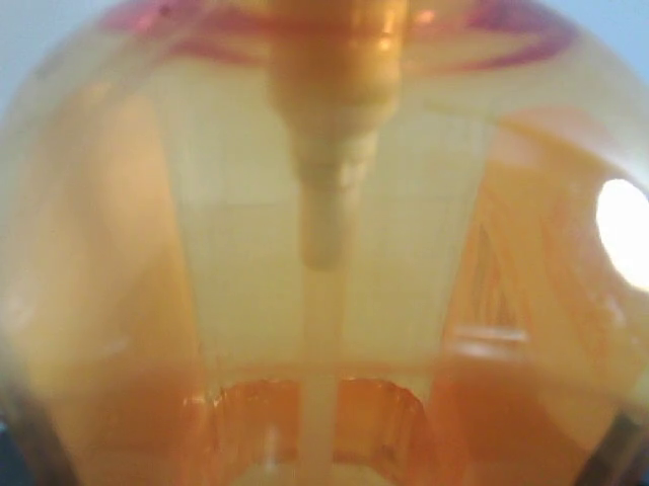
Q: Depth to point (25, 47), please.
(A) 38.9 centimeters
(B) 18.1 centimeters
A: A
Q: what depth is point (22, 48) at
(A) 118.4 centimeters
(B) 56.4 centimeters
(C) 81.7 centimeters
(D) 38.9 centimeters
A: D
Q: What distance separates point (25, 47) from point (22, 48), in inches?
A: 0.1 inches
